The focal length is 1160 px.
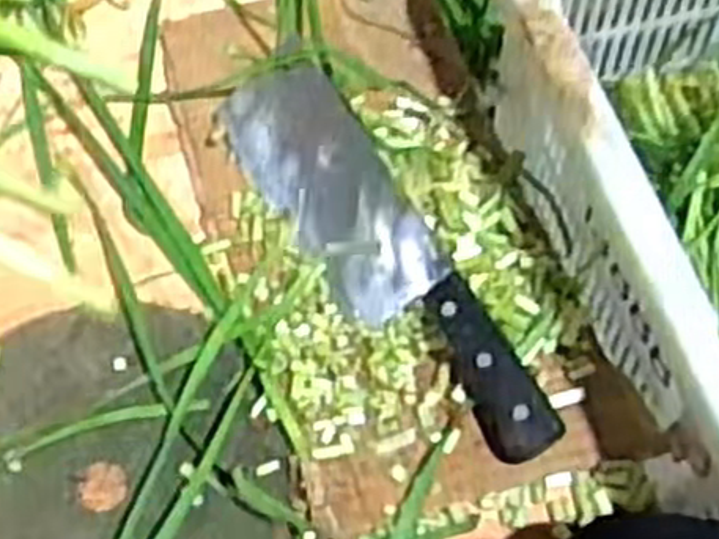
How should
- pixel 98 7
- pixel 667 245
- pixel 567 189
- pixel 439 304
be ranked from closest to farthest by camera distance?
pixel 667 245 → pixel 439 304 → pixel 567 189 → pixel 98 7

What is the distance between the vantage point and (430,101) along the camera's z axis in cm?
68.7

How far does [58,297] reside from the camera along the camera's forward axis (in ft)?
2.050

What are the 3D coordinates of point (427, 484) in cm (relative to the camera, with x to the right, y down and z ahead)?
(3.2, 10.4, 56.4)

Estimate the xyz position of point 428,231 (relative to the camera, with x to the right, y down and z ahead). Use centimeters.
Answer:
(3.6, -1.9, 61.1)

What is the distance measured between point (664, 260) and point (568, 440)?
0.104 metres

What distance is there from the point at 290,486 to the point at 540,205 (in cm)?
23.4

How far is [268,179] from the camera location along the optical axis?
650mm

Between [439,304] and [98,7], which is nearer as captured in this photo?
[439,304]

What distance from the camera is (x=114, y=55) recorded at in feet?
2.338

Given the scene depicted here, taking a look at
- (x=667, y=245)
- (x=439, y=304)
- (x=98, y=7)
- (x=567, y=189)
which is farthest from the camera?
(x=98, y=7)

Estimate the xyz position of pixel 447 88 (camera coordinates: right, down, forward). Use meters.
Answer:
(0.051, -0.107, 0.695)

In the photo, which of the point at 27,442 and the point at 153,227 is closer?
the point at 27,442

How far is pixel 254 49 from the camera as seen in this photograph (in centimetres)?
69.9

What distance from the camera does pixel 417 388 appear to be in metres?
0.592

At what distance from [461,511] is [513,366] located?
0.074m

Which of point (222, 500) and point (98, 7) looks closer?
point (222, 500)

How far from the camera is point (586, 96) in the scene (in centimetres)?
57.1

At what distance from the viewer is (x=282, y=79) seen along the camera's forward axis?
25.89 inches

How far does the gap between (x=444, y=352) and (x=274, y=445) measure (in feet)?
0.323

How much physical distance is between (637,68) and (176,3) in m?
0.308

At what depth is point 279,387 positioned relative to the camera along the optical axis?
1.924 ft

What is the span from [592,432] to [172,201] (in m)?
0.264
